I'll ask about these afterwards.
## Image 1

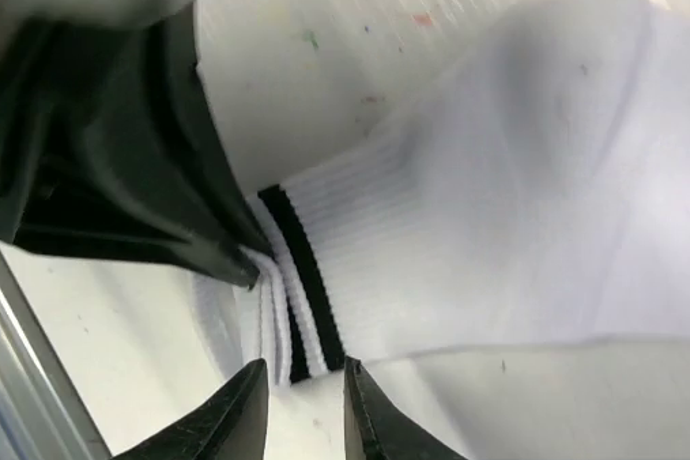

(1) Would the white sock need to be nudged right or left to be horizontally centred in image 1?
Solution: Left.
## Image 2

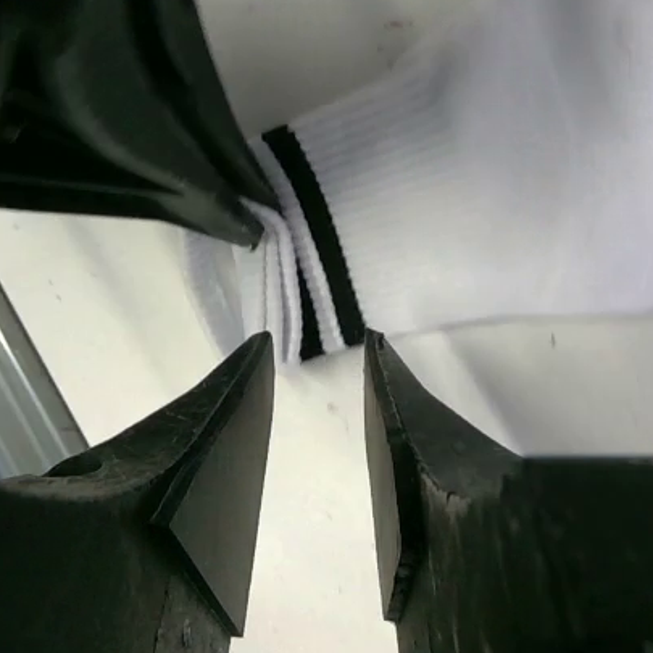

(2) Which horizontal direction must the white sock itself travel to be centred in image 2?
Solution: Left.
